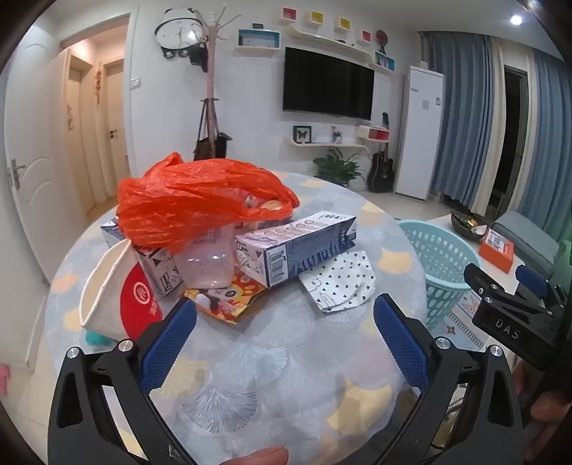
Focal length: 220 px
> Estimate the camera's range to the orange plastic bag located at (192, 204).
17.1 centimeters
> What's the camera depth reading for the round table located at (286, 357)?
15.5 centimeters
> Can you tell me whether the red-and-white paper cone located at (114, 293) or the snack packet located at (232, 297) is closer to the camera?
the red-and-white paper cone
> how far away is the dotted paper wrapper located at (339, 282) from the camera in this shot
21.6 centimeters
> What is the depth value of the blue-and-white carton located at (296, 247)?
19.6 centimeters
> From the camera's point of view, is the surface at (272, 99) or the basket located at (439, 264) farther away?
the surface at (272, 99)
